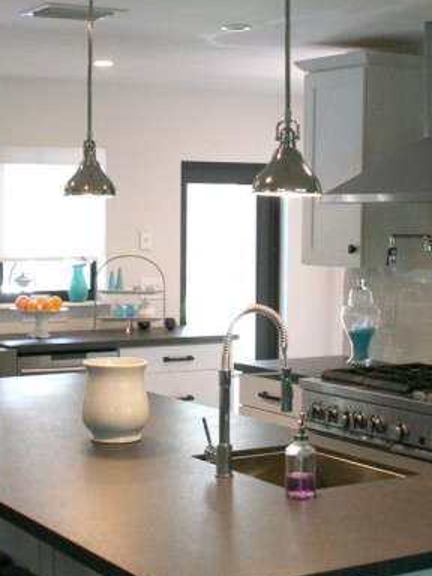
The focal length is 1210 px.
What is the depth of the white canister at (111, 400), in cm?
357.8
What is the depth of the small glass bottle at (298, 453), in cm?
294.9
